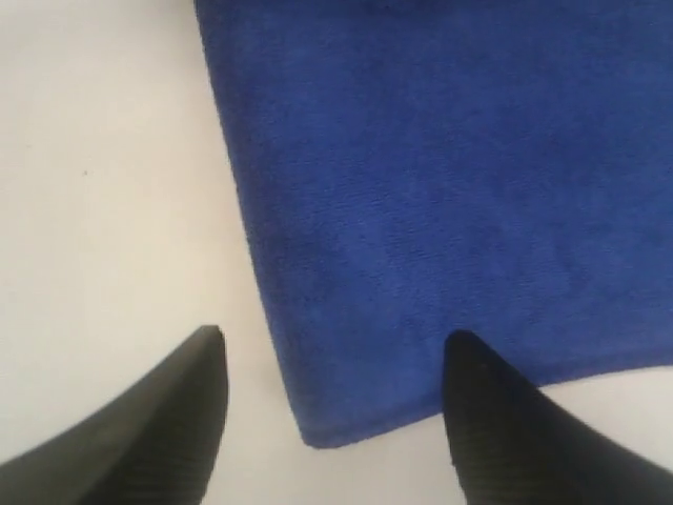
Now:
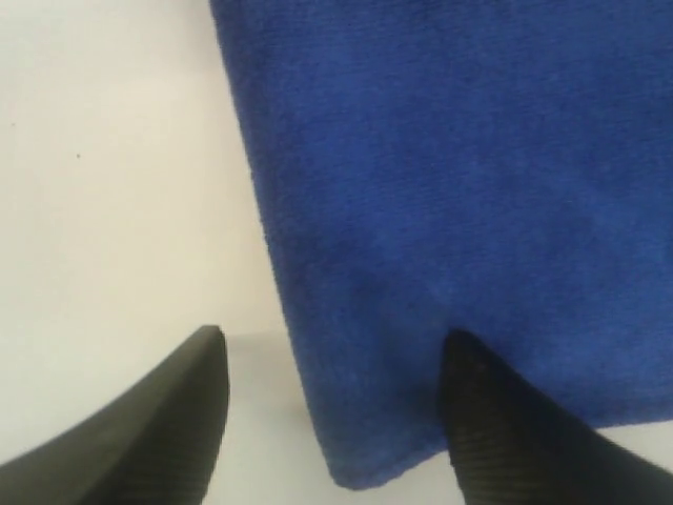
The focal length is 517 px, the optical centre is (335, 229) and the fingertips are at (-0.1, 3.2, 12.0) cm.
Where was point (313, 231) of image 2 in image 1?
[285, 234]
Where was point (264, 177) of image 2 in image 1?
[246, 190]
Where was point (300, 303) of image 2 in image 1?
[273, 292]
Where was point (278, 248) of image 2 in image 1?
[256, 247]
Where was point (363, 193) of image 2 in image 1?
[327, 205]
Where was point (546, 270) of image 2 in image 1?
[466, 267]
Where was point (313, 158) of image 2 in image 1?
[286, 176]
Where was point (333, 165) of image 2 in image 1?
[302, 183]
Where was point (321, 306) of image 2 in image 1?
[289, 294]
